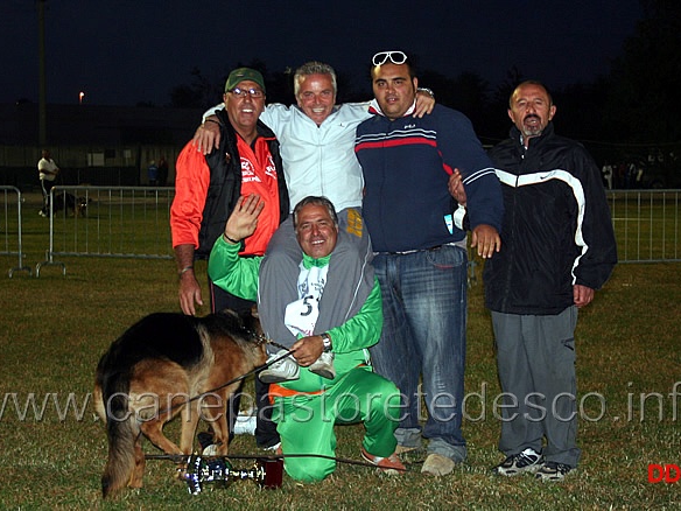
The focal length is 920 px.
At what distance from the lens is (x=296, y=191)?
17.4 feet

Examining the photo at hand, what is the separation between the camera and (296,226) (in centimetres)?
501

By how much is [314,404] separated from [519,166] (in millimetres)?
1709

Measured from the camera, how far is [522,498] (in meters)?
4.61

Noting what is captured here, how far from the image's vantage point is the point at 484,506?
4492mm

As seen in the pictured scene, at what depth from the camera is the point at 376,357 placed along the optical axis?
5457 millimetres

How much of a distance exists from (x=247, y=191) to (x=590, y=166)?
1.92 metres

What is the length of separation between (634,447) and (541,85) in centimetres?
225

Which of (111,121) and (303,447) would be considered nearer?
(303,447)

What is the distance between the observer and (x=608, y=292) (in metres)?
12.1

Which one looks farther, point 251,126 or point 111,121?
point 111,121

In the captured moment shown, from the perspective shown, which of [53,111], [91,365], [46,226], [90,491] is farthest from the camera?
[53,111]

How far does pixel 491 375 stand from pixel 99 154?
48.3 m

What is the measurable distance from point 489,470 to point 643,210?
22.2 m

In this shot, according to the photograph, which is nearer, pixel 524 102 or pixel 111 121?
pixel 524 102

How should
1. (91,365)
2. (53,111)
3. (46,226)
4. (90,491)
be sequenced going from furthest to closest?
(53,111), (46,226), (91,365), (90,491)

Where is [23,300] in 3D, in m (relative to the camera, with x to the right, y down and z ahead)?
(-3.91, 0.55, 11.42)

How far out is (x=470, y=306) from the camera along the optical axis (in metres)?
11.1

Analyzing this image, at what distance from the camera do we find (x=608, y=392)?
696 cm

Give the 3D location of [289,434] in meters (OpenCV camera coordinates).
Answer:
(-0.28, 0.99, 5.09)

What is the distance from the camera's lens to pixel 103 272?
14258mm

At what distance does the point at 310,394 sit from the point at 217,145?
59.1 inches

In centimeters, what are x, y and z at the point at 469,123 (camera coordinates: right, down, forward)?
(71, -73, 507)
